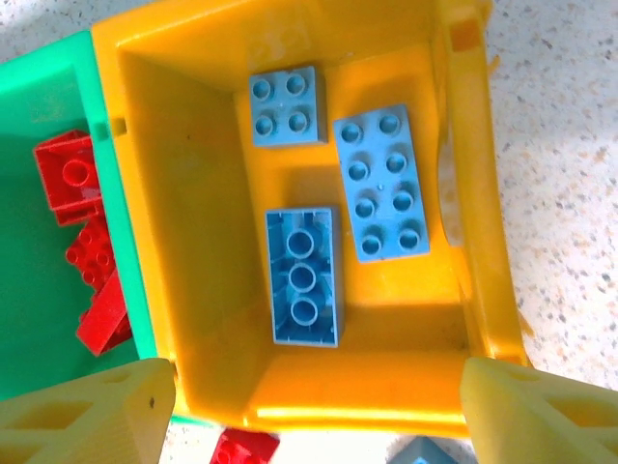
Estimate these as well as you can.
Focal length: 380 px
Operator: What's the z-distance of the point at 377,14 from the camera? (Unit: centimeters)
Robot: 13.2
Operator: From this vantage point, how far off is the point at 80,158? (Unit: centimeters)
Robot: 18.9
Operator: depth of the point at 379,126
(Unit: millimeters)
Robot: 156
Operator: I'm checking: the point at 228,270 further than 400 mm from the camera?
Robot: no
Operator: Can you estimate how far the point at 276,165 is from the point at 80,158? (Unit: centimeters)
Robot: 9.9
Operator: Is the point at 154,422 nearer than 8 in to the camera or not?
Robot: yes
